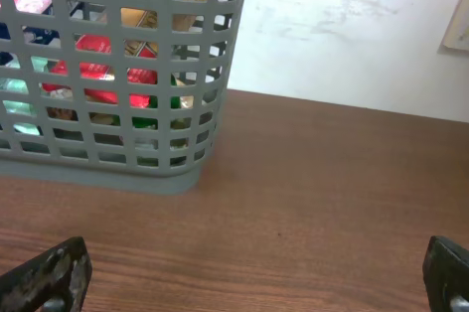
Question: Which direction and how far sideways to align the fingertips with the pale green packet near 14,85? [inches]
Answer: Left: 8.2 inches

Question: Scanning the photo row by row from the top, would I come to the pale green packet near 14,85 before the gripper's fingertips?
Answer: Yes

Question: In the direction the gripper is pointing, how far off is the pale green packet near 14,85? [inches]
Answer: 7.4 inches

